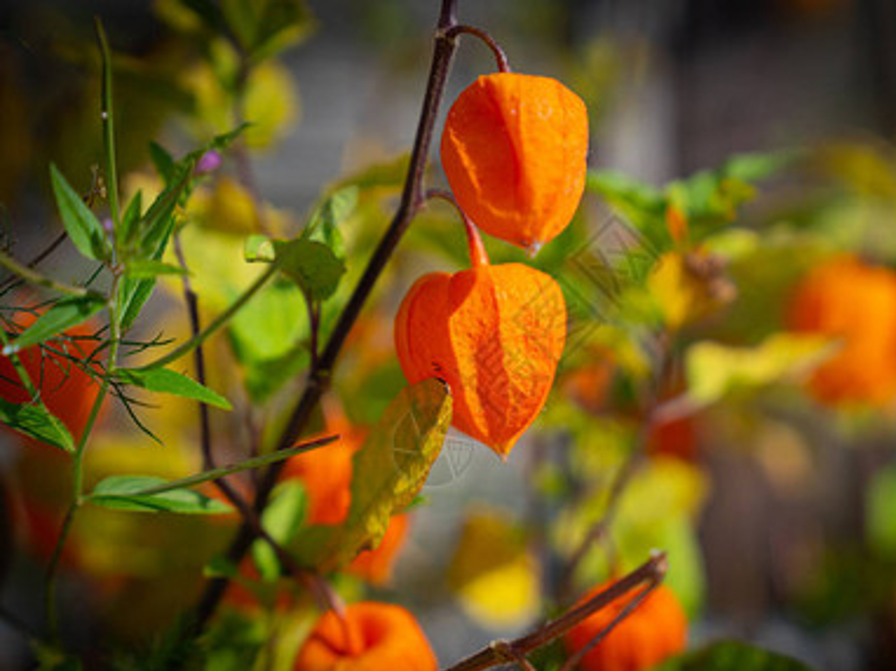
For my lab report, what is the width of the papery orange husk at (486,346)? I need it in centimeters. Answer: 4.6 cm
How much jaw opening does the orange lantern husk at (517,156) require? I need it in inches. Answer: 1.5 in
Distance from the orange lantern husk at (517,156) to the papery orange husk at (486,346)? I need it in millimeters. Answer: 51 mm
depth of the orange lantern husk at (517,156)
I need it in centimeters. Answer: 32.2 cm
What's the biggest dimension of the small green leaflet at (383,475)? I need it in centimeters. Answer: 6.4 cm
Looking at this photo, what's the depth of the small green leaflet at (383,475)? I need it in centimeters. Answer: 36.2 cm
